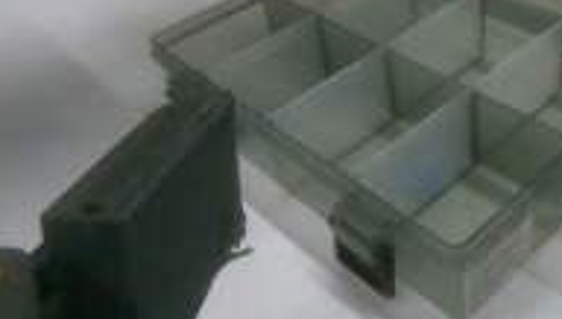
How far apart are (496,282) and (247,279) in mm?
91

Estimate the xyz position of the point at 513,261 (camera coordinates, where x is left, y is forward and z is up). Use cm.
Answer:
(-7.9, 21.2, -3.6)

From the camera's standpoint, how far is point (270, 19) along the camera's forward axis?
1.108ft

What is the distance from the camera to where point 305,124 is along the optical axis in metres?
0.26

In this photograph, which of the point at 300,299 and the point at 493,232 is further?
the point at 300,299

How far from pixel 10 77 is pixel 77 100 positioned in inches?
2.19

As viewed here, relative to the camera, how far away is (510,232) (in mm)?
193

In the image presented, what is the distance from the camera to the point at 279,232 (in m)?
0.26

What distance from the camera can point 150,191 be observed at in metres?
0.07

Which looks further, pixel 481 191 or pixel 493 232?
pixel 481 191

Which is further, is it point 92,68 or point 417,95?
point 92,68

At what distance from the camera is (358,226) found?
21.1 centimetres

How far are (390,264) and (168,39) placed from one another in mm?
163

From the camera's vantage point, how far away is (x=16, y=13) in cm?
45.3

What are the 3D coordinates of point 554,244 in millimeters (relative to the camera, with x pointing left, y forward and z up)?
(-101, 227, -32)

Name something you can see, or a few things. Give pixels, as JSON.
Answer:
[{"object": "box", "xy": [431, 98]}]

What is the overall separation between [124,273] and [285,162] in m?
0.18

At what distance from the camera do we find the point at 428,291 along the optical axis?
0.21 m
